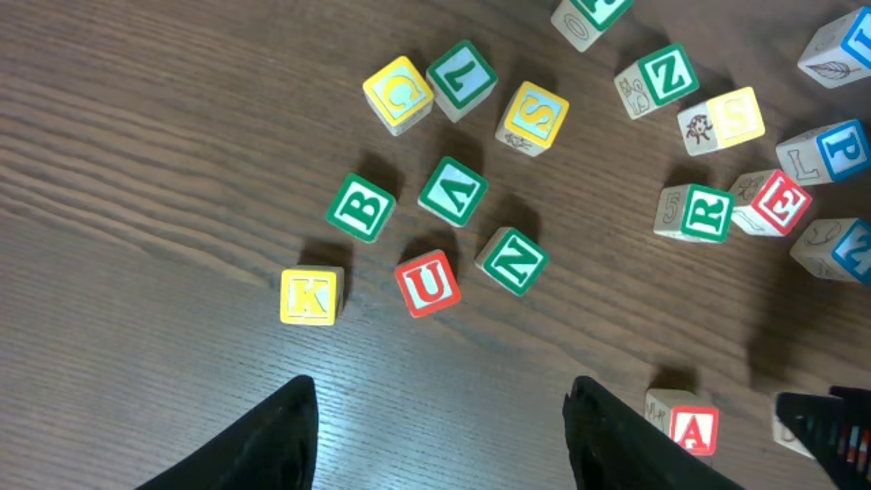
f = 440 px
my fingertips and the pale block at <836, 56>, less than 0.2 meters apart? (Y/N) N.
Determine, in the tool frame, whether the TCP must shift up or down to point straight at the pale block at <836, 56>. Up.
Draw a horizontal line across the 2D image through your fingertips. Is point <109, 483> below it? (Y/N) Y.
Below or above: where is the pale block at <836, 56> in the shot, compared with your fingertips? Above.
